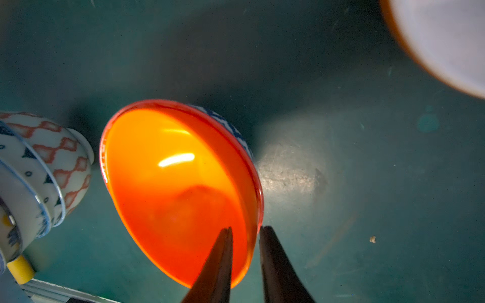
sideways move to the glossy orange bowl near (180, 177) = left 2.2 in
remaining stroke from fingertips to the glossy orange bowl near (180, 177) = 2.1 in
